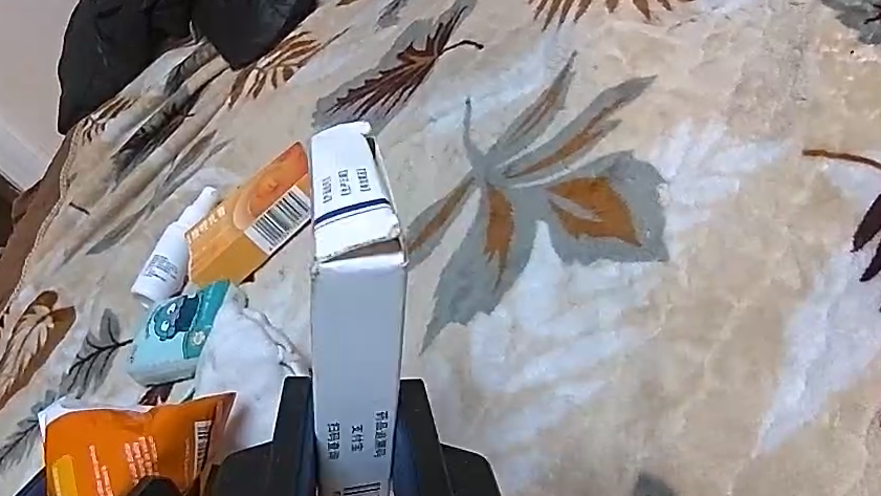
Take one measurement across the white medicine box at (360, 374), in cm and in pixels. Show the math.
Physical span ≈ 1.3 cm
Edge pixels: (311, 375), (400, 374)
Span in pixels = √((400 − 311)² + (375 − 374)²) = 89 px
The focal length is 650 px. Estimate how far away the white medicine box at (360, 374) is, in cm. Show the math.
Depth = focal length × physical span ÷ span in pixels = 650 × 1.3 ÷ 89 = 9.5 cm
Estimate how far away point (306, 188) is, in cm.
37.4
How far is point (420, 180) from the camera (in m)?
0.343
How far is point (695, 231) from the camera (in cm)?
21.1
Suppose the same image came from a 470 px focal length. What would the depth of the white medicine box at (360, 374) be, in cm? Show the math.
Depth = focal length × physical span ÷ span in pixels = 470 × 1.3 ÷ 89 = 6.9 cm
